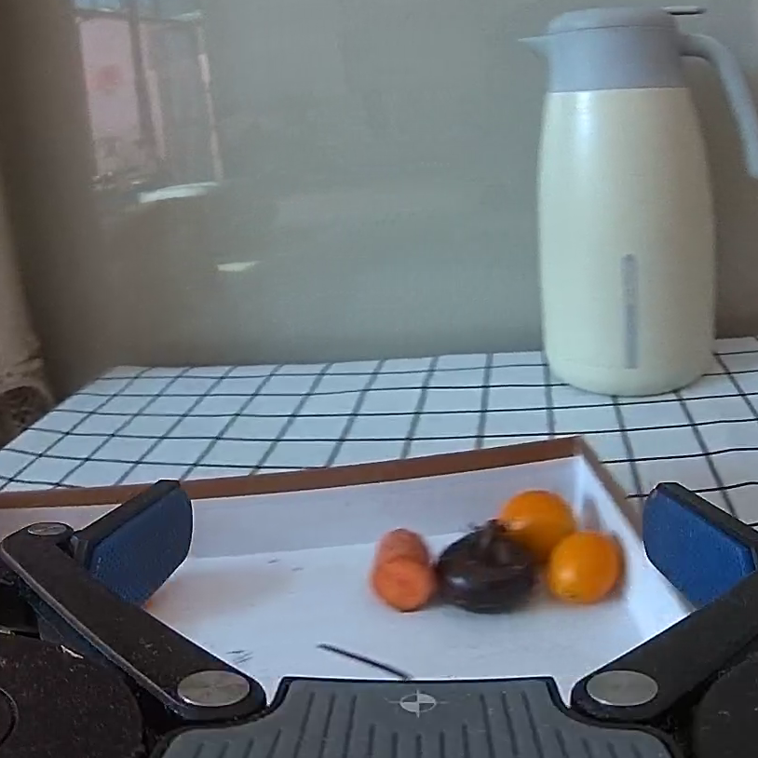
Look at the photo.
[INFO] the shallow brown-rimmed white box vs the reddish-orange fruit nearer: the reddish-orange fruit
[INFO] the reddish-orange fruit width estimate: 3 centimetres
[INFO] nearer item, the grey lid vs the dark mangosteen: the dark mangosteen
